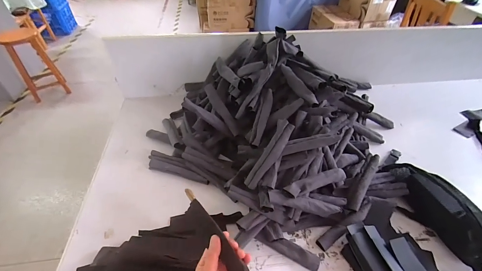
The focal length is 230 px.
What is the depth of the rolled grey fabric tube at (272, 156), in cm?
57.1
